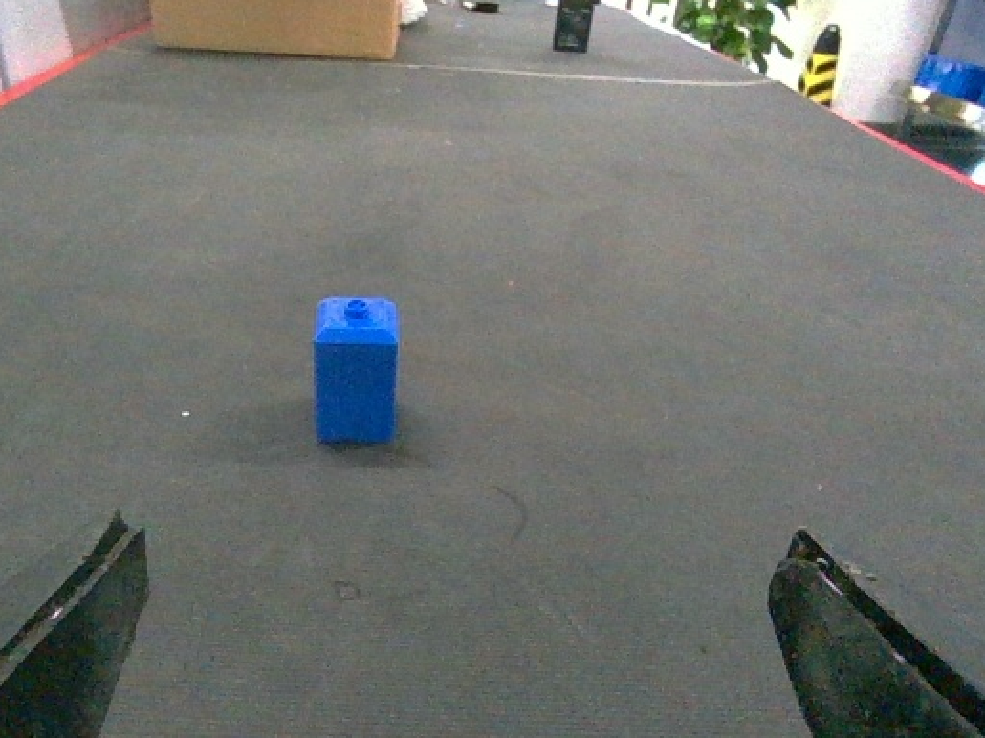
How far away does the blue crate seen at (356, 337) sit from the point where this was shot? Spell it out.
four hundred twenty millimetres
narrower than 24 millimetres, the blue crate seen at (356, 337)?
no
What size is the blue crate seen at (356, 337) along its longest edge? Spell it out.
eighty-four millimetres
